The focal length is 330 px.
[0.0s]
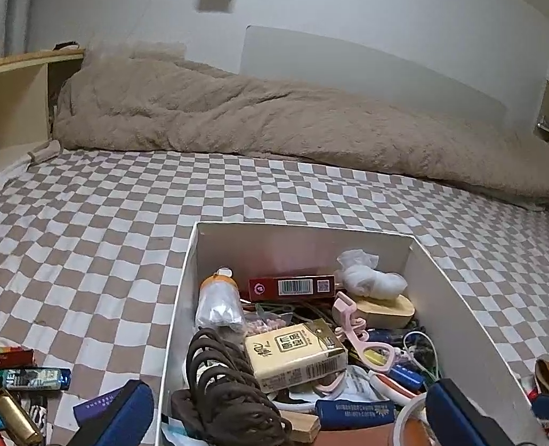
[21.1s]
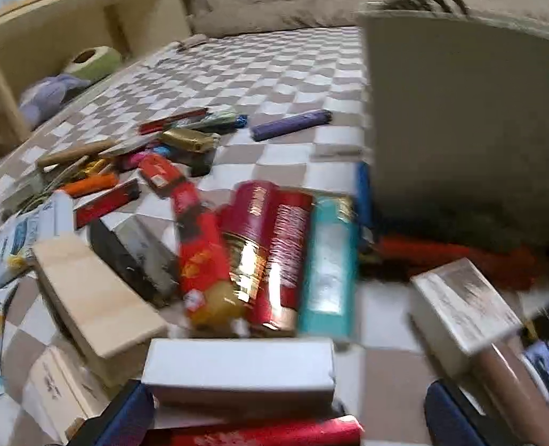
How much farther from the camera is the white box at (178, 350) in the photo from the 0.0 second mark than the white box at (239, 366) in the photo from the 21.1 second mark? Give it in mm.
116 mm
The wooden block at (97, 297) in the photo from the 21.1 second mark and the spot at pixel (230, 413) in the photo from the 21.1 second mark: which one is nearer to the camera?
the spot at pixel (230, 413) in the photo from the 21.1 second mark
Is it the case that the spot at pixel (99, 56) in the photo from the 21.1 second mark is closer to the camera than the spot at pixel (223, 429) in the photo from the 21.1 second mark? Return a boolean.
false
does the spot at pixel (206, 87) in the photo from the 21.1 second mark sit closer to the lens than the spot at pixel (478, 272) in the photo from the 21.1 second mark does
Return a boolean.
false
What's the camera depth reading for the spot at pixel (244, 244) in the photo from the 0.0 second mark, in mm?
367 mm
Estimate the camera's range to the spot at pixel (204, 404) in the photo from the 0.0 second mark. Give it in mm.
160 mm
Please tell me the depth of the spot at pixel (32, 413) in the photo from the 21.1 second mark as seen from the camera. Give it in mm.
104 mm
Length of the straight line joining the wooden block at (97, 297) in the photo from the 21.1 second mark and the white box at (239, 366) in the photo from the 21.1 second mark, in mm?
78 mm
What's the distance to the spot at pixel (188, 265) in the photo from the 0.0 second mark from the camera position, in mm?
291 mm
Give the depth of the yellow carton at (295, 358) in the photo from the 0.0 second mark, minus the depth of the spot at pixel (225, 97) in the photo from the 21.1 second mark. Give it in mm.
-201 mm
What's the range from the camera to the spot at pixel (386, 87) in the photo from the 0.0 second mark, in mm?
1164 mm
